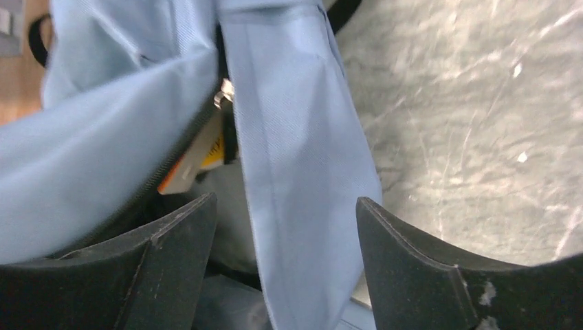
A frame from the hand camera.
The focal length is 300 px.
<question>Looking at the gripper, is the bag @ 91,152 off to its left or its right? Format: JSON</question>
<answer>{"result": "left"}</answer>
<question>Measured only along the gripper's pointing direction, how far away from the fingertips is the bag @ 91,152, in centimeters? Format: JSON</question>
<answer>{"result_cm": 2.4}</answer>
